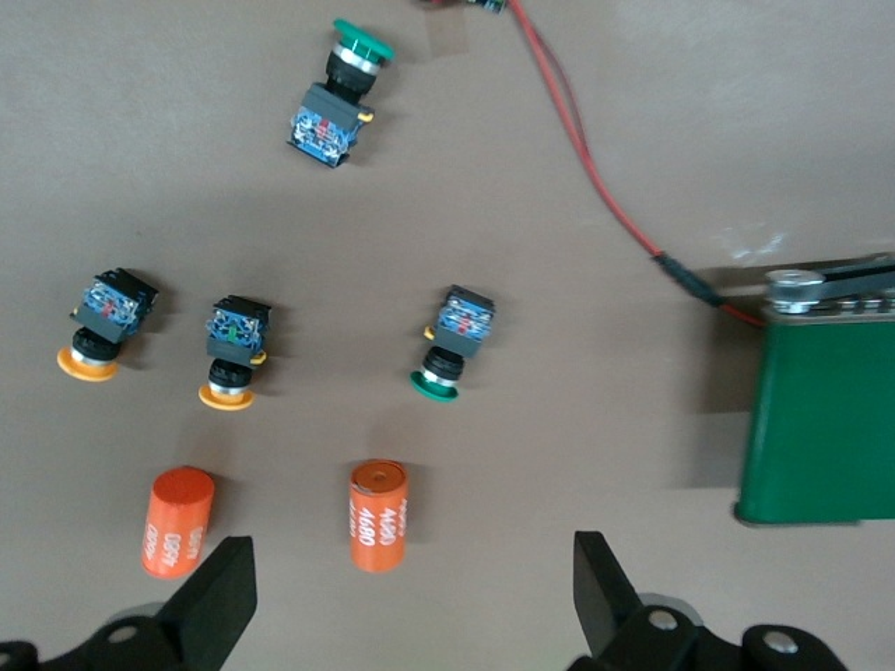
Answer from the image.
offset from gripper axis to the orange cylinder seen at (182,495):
left: 8.1 inches, then down: 3.3 inches
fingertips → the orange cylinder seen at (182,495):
13.5 inches
